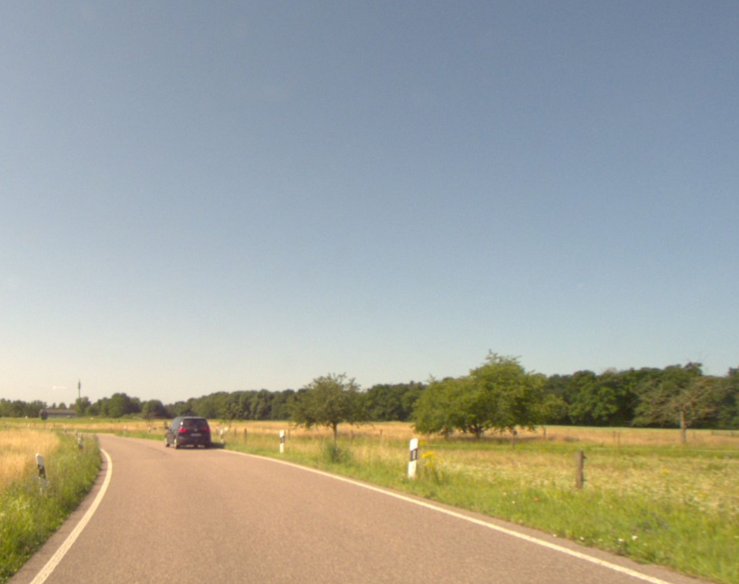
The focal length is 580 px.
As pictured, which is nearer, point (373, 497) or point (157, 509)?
point (157, 509)

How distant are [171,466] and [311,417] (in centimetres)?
4379

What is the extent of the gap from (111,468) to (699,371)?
46185 millimetres

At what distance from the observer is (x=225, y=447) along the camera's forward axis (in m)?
27.1

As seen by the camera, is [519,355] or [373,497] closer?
[373,497]

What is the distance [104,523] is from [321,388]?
5151cm

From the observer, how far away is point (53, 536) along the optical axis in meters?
6.92

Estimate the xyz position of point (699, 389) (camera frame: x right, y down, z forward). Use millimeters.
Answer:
(22928, 7676, 50902)

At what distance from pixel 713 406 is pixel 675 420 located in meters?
3.29

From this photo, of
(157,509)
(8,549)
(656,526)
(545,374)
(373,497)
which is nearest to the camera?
(8,549)

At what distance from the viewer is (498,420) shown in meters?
52.5

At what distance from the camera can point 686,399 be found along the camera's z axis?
164ft

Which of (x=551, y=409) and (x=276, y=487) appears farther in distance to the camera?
(x=551, y=409)

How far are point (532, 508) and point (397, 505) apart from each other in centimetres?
205

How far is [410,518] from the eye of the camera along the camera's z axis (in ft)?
29.5

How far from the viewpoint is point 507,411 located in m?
52.0

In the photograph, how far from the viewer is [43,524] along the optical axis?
24.3 feet

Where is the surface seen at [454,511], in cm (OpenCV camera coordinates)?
(134, 341, 947)

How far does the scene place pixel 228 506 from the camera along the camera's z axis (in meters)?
9.92

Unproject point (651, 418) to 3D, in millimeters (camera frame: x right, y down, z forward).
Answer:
(20758, 10139, 52225)

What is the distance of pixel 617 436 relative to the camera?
2203 inches

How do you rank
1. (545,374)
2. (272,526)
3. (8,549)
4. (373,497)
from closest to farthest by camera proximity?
1. (8,549)
2. (272,526)
3. (373,497)
4. (545,374)

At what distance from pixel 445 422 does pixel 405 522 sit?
2109 inches
